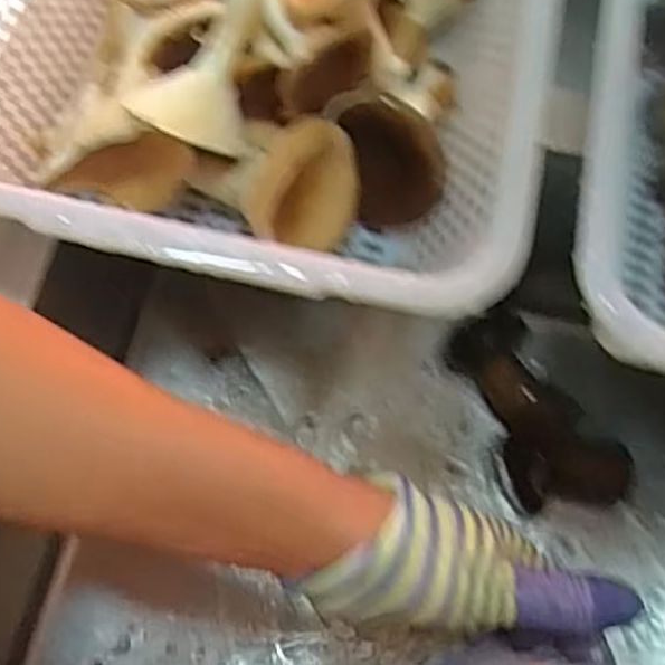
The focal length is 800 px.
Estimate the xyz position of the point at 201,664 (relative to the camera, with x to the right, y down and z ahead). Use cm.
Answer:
(-10.4, 25.5, 64.8)

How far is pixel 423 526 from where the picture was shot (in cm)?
35.0

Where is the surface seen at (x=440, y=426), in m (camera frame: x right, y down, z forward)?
(0.088, 0.077, 0.709)

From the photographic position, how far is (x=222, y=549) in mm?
345

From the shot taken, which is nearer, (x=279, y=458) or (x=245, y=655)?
(x=279, y=458)

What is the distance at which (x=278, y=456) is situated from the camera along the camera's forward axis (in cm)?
34.7

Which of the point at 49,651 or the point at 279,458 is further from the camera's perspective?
the point at 49,651

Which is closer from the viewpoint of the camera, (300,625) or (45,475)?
(45,475)

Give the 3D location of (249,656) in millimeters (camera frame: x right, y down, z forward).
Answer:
(-67, 249, 652)

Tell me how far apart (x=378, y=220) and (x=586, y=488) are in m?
0.33

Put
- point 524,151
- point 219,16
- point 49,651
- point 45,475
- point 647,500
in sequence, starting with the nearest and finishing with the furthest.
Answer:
1. point 45,475
2. point 524,151
3. point 219,16
4. point 49,651
5. point 647,500

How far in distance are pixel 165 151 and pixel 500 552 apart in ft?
0.84

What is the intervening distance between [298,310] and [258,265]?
352mm

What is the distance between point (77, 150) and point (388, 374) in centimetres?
37.8

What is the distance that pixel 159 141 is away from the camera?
0.42 m

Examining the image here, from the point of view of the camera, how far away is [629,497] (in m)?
0.69

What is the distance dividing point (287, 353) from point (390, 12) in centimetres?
36.1

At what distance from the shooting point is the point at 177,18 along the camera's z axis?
1.426 feet

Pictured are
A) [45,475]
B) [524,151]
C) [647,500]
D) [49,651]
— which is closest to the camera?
[45,475]

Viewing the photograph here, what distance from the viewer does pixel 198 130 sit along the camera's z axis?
40.7cm

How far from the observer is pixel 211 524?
339 mm

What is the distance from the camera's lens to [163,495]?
1.098ft

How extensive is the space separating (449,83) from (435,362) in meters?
0.31
